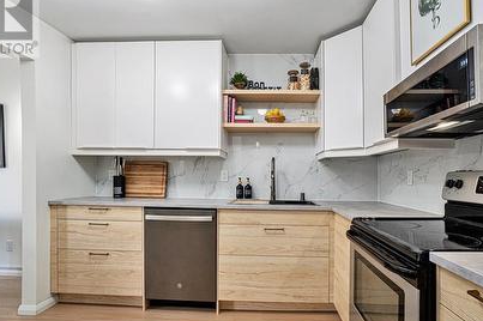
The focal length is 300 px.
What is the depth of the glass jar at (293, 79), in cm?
283.4
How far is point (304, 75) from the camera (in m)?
2.768
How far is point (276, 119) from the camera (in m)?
2.791
